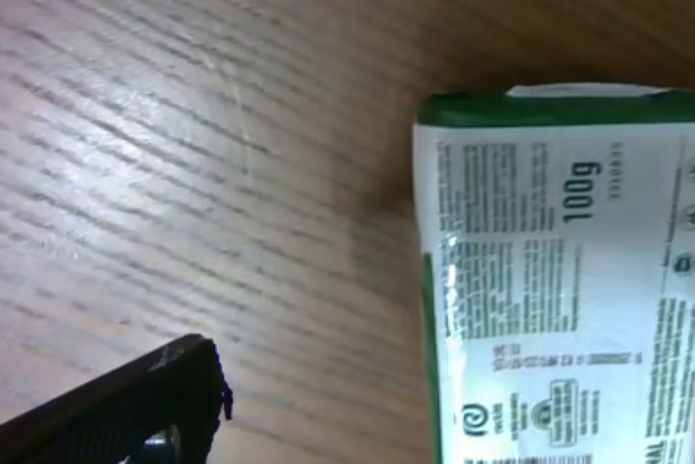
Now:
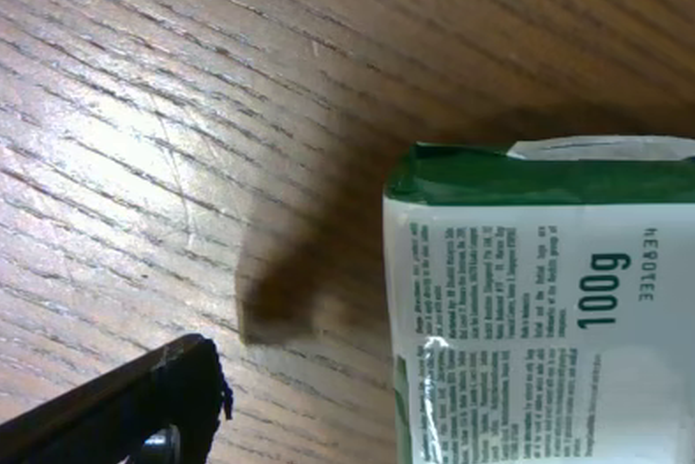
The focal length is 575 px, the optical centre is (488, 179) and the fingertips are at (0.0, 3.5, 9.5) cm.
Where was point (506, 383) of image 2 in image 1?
[509, 269]
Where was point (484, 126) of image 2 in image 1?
[487, 79]
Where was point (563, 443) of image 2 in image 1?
[554, 320]
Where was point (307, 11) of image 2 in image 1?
out of view
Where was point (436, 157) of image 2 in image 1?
[453, 98]
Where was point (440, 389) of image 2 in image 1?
[458, 275]
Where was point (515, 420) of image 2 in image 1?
[517, 301]
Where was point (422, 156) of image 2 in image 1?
[441, 97]
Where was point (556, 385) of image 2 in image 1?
[547, 270]
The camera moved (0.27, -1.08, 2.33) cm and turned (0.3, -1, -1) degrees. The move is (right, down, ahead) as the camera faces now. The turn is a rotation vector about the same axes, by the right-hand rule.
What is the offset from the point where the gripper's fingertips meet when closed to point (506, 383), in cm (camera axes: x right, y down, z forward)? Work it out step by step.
Same point in image 1: (509, 269)
Lens distortion: small
Without the rotation = (509, 269) rotated by (-0.3, 1, 1) degrees = (517, 273)
Disparity in y = 273 - 383 = -110 px
Pixels from centre = 273 - 179 = 94 px
Depth = (focal length * move down - pixels from centre * move ahead) / disparity = (575 * (-1.08) - 94 * 2.33) / (-110) = (-621 - 219.02) / (-110) = -840.02 / (-110) = 7.6 cm
Right of the camera = (x - centre x) * depth / focal length = (506 - 488) * 7.6 / 575 = 0.2 cm
Down from the camera = (y - centre y) * depth / focal length = (383 - 179) * 7.6 / 575 = 2.7 cm
From the fingertips = (right, down, depth) - fingertips = (0.2, 2.7, 7.6) - (0.0, 3.5, 9.5) = (0.2, -0.8, -1.9) cm
Between the fingers? maybe
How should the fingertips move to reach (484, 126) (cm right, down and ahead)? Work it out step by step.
Same point in image 1: (487, 79)
Lens distortion: small
Without the rotation = (487, 79) rotated by (-0.3, 1, 1) degrees = (499, 82)
Disparity in y = 82 - 126 = -44 px
Pixels from centre = 82 - 179 = -97 px
Depth = (focal length * move down - pixels from centre * move ahead) / disparity = (575 * (-1.08) - (-97) * 2.33) / (-44) = (-621 - (-226.01)) / (-44) = -394.99 / (-44) = 9.0 cm
Right of the camera = (x - centre x) * depth / focal length = (484 - 488) * 9.0 / 575 = -0.1 cm
Down from the camera = (y - centre y) * depth / focal length = (126 - 179) * 9.0 / 575 = -0.8 cm
From the fingertips = (right, down, depth) - fingertips = (-0.1, -0.8, 9.0) - (0.0, 3.5, 9.5) = (-0.1, -4.3, -0.5) cm
Between the fingers? no
